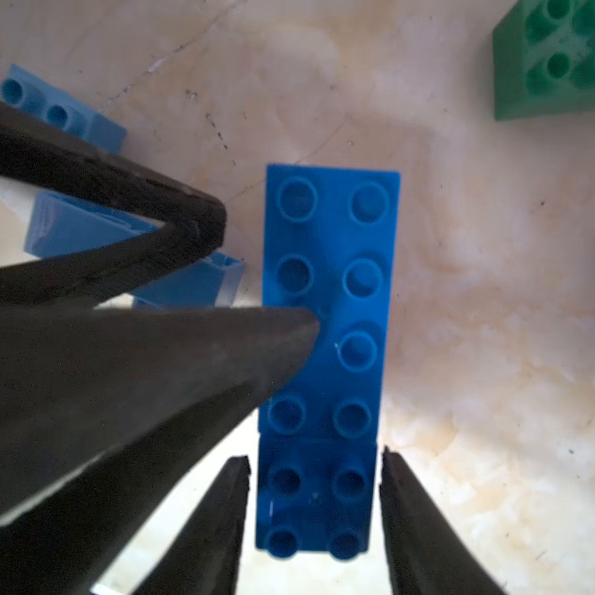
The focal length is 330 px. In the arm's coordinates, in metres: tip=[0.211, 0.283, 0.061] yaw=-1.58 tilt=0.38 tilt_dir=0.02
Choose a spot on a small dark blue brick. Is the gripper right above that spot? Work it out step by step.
Small dark blue brick: pixel (315, 505)
Going straight down, the gripper lands at: (311, 483)
Error right in the picture ≈ 0.001 m
Error up in the picture ≈ 0.002 m
Picture right, in the arm's axes = (cos(yaw), sin(yaw)) = (cos(-1.58), sin(-1.58)) = (-0.009, -1.000)
Picture up, in the arm's axes = (-sin(yaw), cos(yaw)) = (1.000, -0.009)
Move = error right × picture right + error up × picture up = 0.001 × (-0.009, -1.000) + 0.002 × (1.000, -0.009) = (0.002, -0.001) m
New position = tip + move = (0.211, 0.283) + (0.002, -0.001) = (0.213, 0.282) m
Distance to move = √(0.002² + (-0.001)²) = 0.002 m
Lined up (within 0.02 m)? 0.002 < 0.02, so yes
